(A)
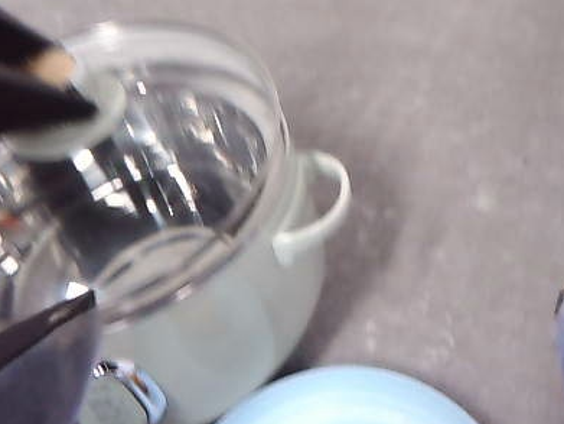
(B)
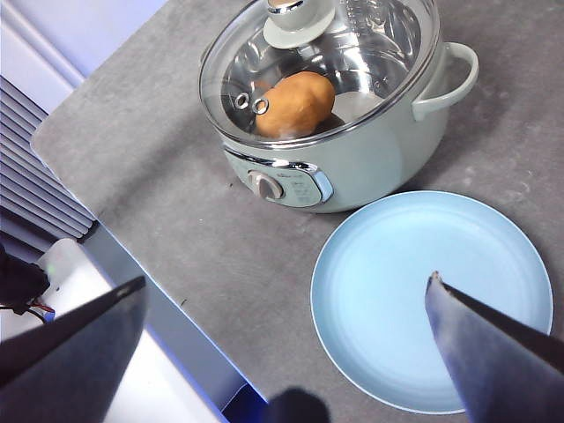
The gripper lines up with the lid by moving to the right.
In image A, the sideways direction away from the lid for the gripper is right.
